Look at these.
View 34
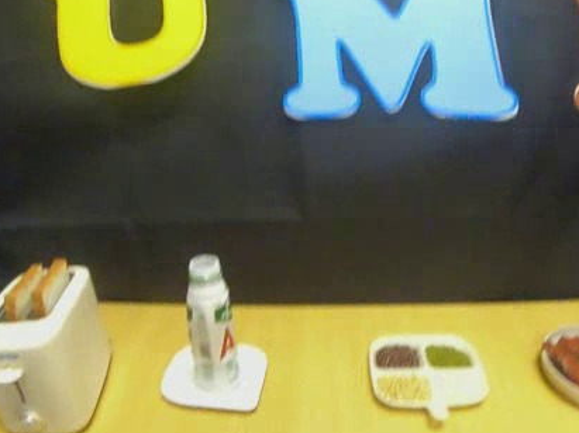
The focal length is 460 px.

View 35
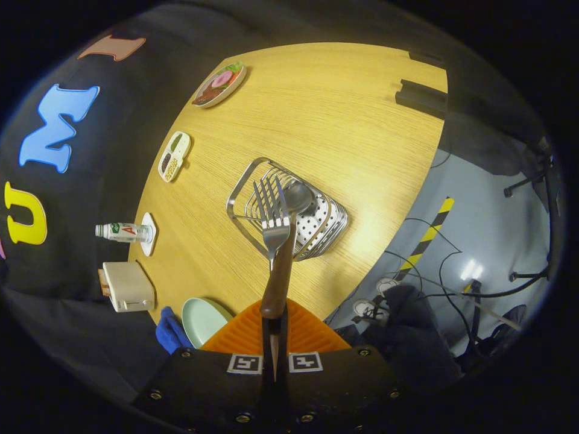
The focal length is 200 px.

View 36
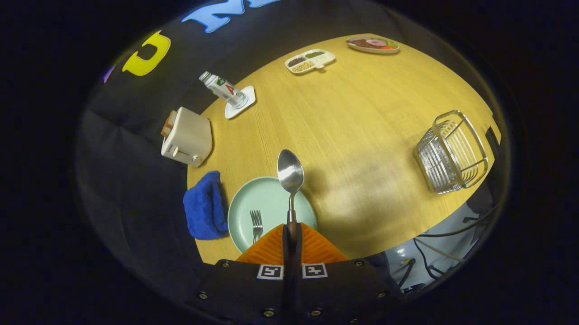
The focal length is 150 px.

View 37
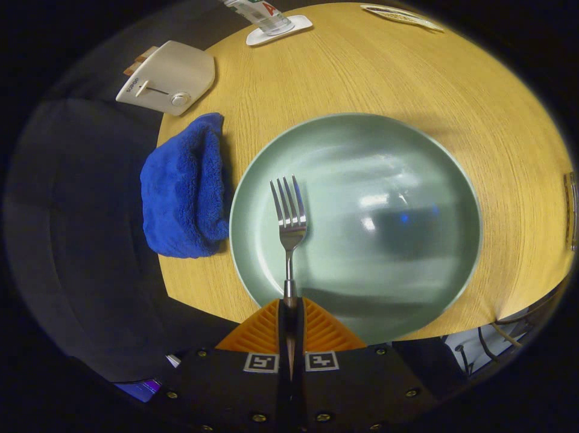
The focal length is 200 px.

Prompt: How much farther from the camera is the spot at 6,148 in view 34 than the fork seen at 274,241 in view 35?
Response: 23.0 in

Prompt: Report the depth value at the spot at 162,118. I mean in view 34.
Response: 28.6 in

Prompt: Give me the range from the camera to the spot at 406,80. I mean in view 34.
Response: 27.4 in

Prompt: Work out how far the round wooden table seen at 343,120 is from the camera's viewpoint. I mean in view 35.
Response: 10.1 in

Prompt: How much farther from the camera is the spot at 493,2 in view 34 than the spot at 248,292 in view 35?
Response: 13.6 in

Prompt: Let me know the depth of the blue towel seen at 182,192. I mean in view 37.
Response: 6.6 in

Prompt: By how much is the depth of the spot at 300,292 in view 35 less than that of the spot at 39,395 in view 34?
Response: 7.1 in

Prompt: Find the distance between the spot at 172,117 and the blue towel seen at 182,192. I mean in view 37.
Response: 12.6 in

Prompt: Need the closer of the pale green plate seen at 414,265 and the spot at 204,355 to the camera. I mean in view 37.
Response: the spot at 204,355

